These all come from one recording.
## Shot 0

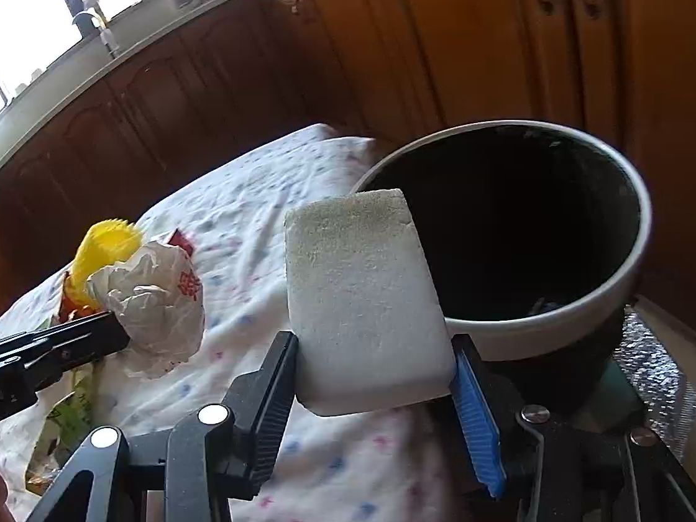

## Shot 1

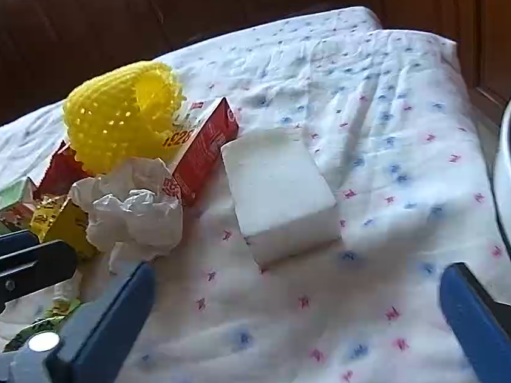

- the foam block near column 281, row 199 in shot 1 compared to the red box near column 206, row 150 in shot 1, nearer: foam block
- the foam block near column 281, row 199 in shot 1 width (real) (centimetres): 5
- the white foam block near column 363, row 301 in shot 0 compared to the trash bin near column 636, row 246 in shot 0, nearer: white foam block
